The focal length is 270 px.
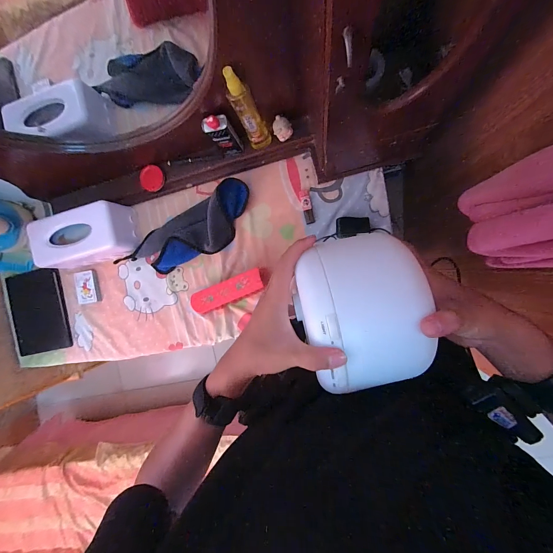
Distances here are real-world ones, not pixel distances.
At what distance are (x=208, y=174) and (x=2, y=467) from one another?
60.14 inches

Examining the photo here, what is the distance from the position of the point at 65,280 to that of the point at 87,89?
0.502 metres

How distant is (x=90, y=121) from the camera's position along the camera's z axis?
2.127 ft

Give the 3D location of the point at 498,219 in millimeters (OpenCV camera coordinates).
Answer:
(398, -102, 482)

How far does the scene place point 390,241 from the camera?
0.819 ft

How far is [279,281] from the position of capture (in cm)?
27.2

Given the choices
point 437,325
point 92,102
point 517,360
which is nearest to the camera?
point 437,325

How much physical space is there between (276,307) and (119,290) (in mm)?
648

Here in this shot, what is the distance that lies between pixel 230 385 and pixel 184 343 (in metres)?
0.506

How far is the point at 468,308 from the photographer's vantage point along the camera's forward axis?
27.8 centimetres

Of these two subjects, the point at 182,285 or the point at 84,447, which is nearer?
the point at 182,285

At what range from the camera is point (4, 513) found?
1075 mm

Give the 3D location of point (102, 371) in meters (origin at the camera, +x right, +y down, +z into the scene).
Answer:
(-1.160, 0.636, 1.797)

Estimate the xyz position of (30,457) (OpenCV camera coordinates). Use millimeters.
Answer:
(-1070, 787, 1175)

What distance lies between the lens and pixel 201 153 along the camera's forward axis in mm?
648

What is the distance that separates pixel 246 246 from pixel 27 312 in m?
0.705

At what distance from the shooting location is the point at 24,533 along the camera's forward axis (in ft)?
3.437

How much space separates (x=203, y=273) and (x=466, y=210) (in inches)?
24.44

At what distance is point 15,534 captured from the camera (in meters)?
1.054

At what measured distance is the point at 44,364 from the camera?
0.775 metres

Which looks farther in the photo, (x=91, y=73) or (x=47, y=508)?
(x=47, y=508)

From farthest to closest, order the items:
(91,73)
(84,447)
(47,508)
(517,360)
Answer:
1. (84,447)
2. (47,508)
3. (91,73)
4. (517,360)

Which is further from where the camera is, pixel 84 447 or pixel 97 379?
pixel 97 379
